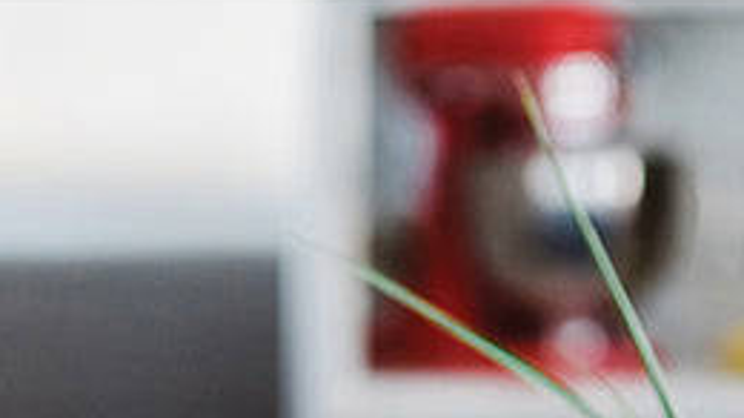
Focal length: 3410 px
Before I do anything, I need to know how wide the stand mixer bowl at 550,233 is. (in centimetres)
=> 18.8
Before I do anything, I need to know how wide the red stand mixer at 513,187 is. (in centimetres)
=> 22.5
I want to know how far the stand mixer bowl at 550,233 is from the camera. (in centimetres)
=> 309.9
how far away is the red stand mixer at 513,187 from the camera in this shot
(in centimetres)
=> 308.9
